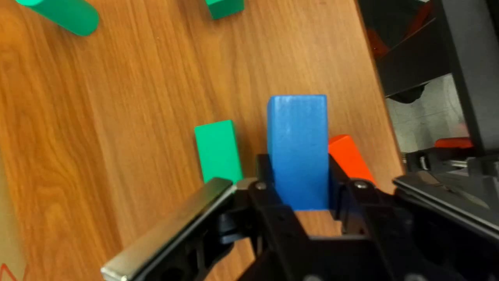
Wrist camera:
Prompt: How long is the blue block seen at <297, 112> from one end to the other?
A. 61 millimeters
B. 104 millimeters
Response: A

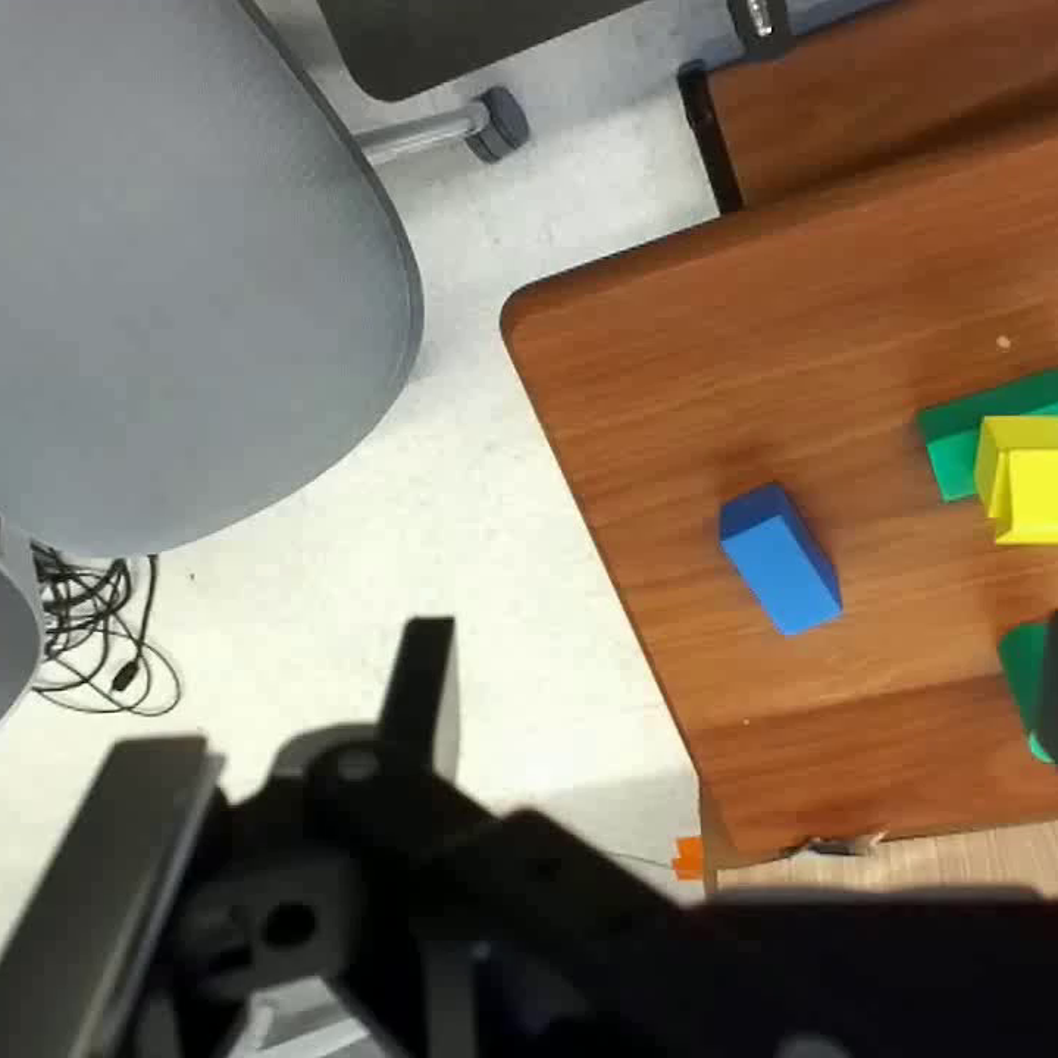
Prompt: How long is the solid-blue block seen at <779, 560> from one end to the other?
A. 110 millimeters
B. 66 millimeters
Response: B

